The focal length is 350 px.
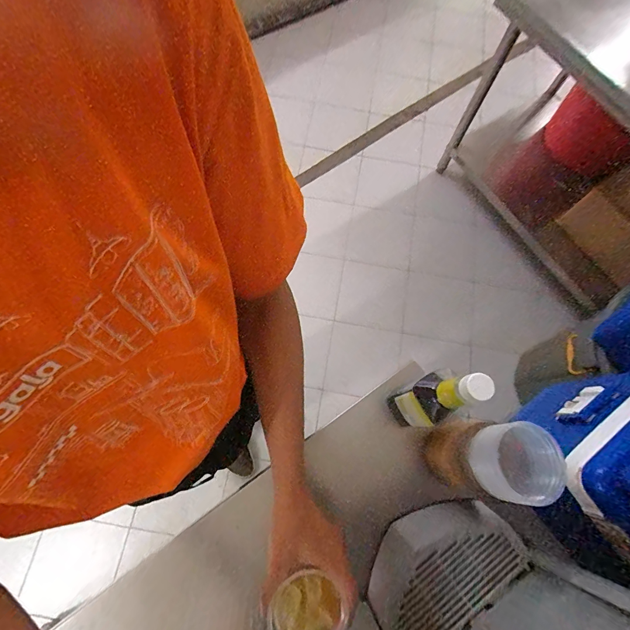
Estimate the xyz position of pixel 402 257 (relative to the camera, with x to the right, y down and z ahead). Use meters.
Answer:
(0.416, -0.274, 1.670)

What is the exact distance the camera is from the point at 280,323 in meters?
0.423

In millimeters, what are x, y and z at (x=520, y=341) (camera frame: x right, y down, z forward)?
(802, 104, 1369)

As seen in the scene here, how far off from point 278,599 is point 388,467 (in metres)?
0.265

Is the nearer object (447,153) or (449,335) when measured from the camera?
(449,335)

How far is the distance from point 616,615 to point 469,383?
32.9 cm

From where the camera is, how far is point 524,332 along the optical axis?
4.547 ft

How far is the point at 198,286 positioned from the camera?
264mm

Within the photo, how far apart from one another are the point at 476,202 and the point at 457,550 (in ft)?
4.761

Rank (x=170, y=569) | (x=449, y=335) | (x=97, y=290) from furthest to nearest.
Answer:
(x=449, y=335)
(x=170, y=569)
(x=97, y=290)

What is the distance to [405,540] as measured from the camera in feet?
1.720

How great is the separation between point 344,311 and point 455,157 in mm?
876

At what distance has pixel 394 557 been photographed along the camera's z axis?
0.513 m

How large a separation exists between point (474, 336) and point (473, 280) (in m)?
0.269

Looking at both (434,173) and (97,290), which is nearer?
(97,290)

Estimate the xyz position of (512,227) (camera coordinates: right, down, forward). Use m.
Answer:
(0.841, -0.375, 1.495)

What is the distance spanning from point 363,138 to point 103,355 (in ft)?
7.432

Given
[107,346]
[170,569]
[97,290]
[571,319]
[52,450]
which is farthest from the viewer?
[571,319]

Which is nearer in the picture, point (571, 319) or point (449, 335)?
point (571, 319)

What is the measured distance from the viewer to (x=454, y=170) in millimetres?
1654

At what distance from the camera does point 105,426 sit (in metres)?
0.293

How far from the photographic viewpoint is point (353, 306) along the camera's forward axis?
1596 millimetres

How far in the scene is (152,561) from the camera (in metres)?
0.557
